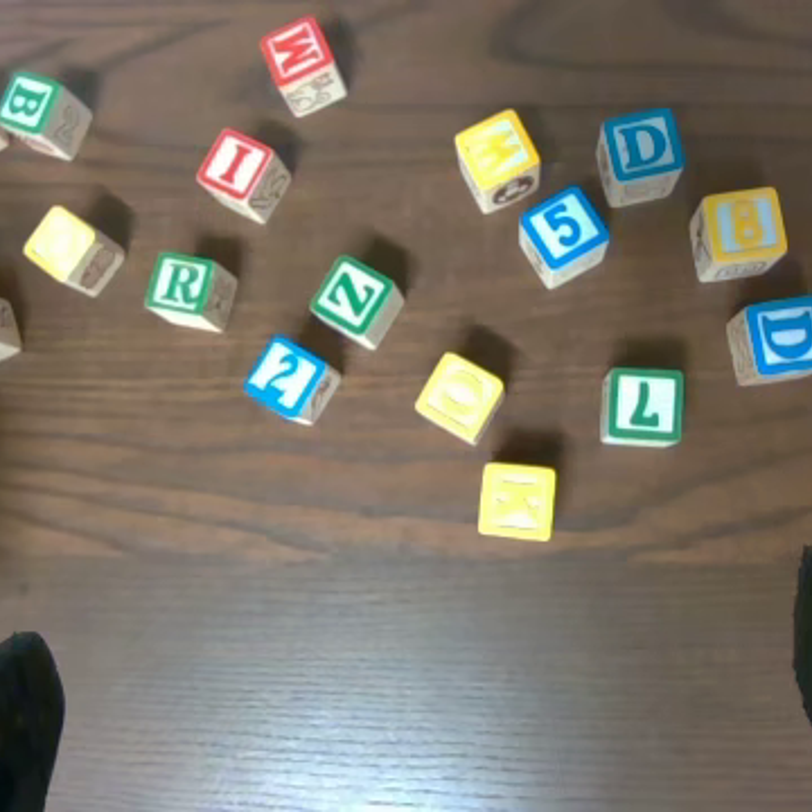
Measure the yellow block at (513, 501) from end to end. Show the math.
Actual span ≈ 3.0 cm
Edge pixels: (480, 498), (552, 505)
Apparent span = √((552 − 480)² + (505 − 498)²) = 72 px
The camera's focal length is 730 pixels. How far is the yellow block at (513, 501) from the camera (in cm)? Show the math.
Distance = focal length × actual span ÷ apparent span = 730 × 3.0 ÷ 72 = 30.4 cm
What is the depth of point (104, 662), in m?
0.361
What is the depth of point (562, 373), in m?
0.344
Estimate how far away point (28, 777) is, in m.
0.088
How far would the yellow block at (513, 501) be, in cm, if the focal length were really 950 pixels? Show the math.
Distance = focal length × actual span ÷ apparent span = 950 × 3.0 ÷ 72 = 39.6 cm
